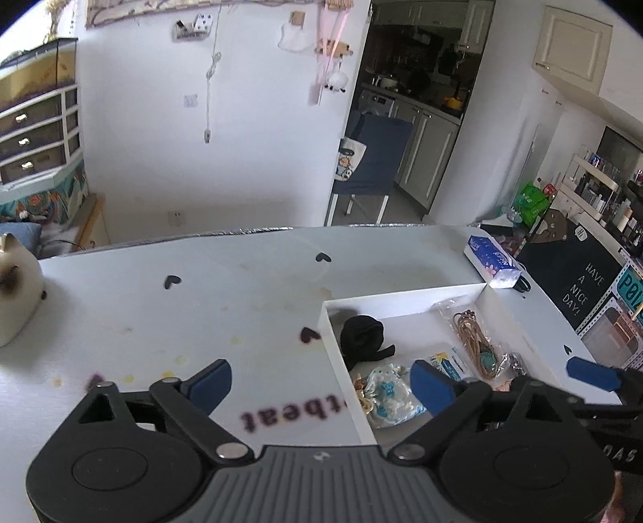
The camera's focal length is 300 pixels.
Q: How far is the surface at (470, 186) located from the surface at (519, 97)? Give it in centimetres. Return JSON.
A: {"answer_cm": 73.7}
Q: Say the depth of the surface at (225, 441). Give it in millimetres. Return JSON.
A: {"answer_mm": 64}
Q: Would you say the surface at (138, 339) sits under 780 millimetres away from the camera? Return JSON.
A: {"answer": true}
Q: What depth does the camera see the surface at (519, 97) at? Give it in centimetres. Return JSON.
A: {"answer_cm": 120.5}
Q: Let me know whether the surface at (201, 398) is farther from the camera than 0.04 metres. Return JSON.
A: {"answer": true}
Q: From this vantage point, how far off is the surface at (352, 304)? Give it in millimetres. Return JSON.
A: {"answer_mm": 391}
